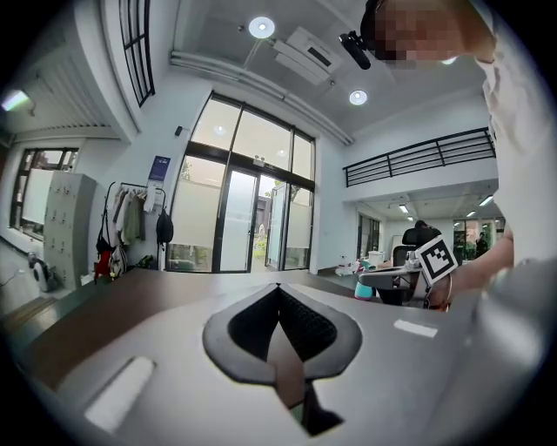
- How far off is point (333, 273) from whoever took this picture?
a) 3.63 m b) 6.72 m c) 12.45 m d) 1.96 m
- a) 3.63 m
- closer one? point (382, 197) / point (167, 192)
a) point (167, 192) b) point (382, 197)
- a) point (167, 192)
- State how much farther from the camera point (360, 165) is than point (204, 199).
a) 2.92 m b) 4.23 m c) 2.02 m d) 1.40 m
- d) 1.40 m
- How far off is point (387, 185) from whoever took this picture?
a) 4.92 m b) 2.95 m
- b) 2.95 m
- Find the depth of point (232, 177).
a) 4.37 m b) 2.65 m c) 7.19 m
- b) 2.65 m
